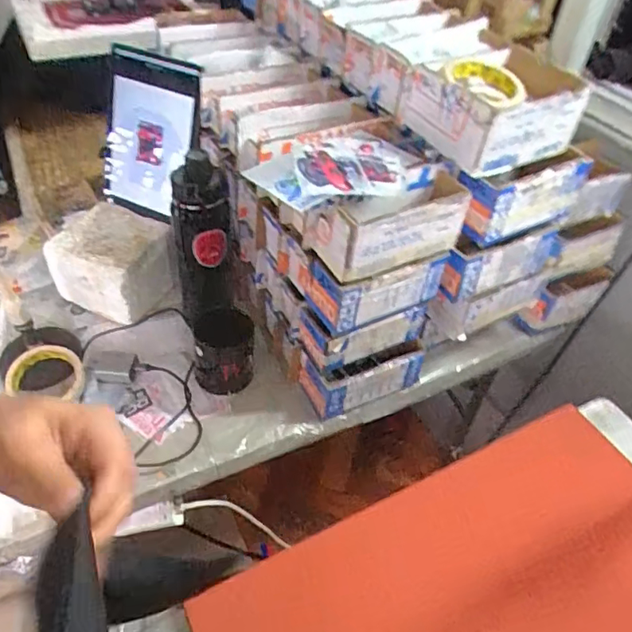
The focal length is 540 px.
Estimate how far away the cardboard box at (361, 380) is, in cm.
74.4
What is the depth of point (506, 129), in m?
0.59
